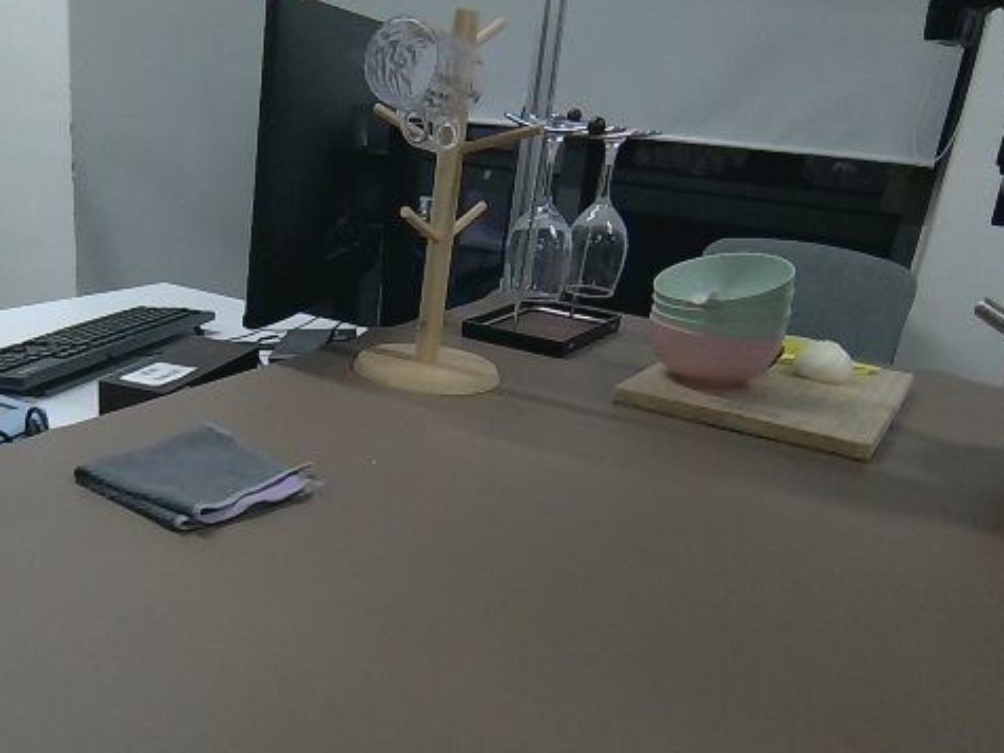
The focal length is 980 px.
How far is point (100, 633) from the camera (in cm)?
50.6
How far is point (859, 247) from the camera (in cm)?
234.4
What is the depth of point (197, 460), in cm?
70.4
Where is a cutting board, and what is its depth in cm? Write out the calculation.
Location: (785, 406)
Endpoints: (624, 404), (894, 415)
Span in the image = √((894 − 624)² + (415 − 404)²) = 270 px
Real span ≈ 25.9 cm
Depth = focal length × real span / span in the image = 980 × 25.9 / 270 = 94.0 cm
